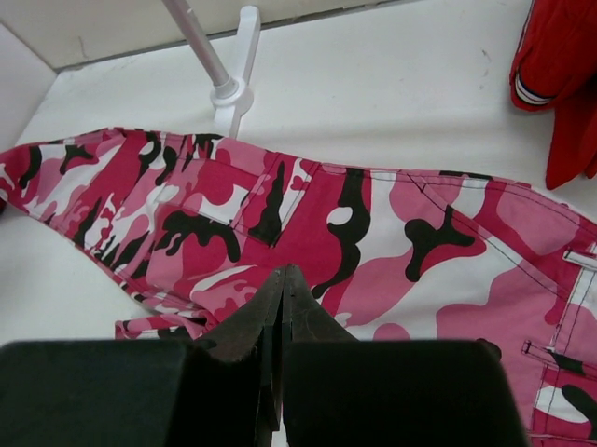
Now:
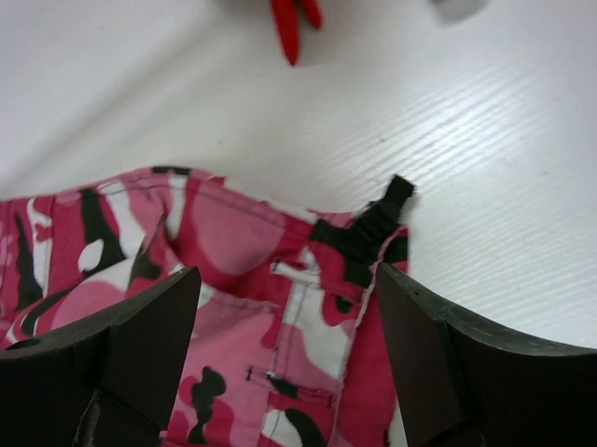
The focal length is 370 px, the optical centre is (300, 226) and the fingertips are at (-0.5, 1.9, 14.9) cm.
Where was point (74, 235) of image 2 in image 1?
[328, 196]
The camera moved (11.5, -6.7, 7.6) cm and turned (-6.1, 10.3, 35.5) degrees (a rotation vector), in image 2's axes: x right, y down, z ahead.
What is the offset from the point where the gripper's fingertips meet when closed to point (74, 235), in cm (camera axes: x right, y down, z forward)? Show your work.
Match in image 1: (328, 196)
Lens distortion: small
Without the rotation = (328, 196) rotated by (6.1, -10.3, -35.5) degrees = (230, 167)
Disparity in x = 230 − 74 = 156 px
Pixels from centre = 230 − 300 = -70 px
Depth = (focal length × move right − pixels from centre × move ahead) ÷ disparity = (370 × 11.5 − (-70) × 7.6) ÷ 156 = (4255 − (-532)) ÷ 156 = 4787 ÷ 156 = 30.7 cm
Right of the camera ≈ -19.0 cm
Down from the camera ≈ 0.7 cm
From the fingertips = (right, down, depth) − fingertips = (-19.0, 0.7, 30.7) − (-0.5, 1.9, 14.9) = (-18.5, -1.2, 15.8) cm
Would the fingertips close on that exact spot? no
